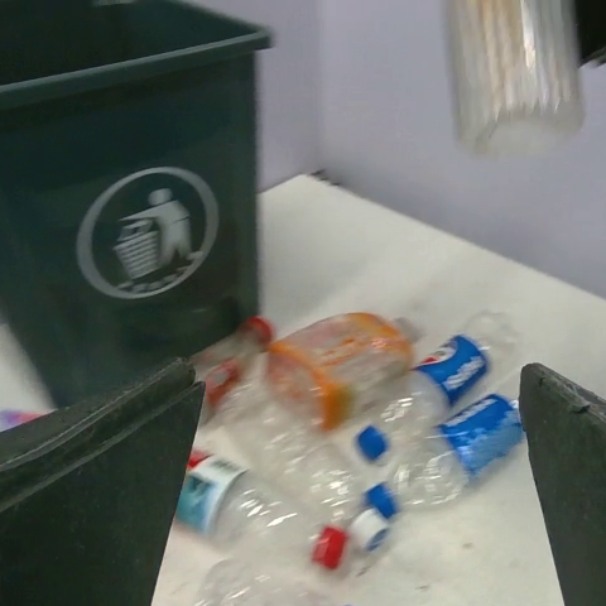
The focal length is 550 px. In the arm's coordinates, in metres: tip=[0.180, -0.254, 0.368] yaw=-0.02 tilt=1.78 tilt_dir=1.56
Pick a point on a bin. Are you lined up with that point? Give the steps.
Bin: pixel (59, 110)
Where the gripper would land if lowered vertically: below the image
Error right in the image ≈ -0.218 m
Error up in the image ≈ 0.276 m
Image right, in the arm's axes = (cos(yaw), sin(yaw)) = (cos(-0.02), sin(-0.02)) = (1.000, -0.020)
Image up, in the arm's axes = (-sin(yaw), cos(yaw)) = (0.020, 1.000)
Move = error right · image right + error up · image up = -0.218 · (1.000, -0.020) + 0.276 · (0.020, 1.000) = (-0.212, 0.280) m
New position = tip + move = (0.180, -0.254) + (-0.212, 0.280) = (-0.032, 0.026) m
Distance to move = √((-0.212)² + 0.280²) = 0.351 m
Lined up (within 0.02 m)? 0.351 ≥ 0.02, so no
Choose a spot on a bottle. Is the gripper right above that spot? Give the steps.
Bottle: pixel (469, 359)
Where the gripper would land if lowered vertically: below the image
Error right in the image ≈ 0.119 m
Error up in the image ≈ 0.319 m
Image right, in the arm's axes = (cos(yaw), sin(yaw)) = (cos(-0.02), sin(-0.02)) = (1.000, -0.020)
Image up, in the arm's axes = (-sin(yaw), cos(yaw)) = (0.020, 1.000)
Move = error right · image right + error up · image up = 0.119 · (1.000, -0.020) + 0.319 · (0.020, 1.000) = (0.125, 0.317) m
New position = tip + move = (0.180, -0.254) + (0.125, 0.317) = (0.305, 0.063) m
Distance to move = √(0.125² + 0.317²) = 0.341 m
Lined up (within 0.02 m)? 0.341 ≥ 0.02, so no
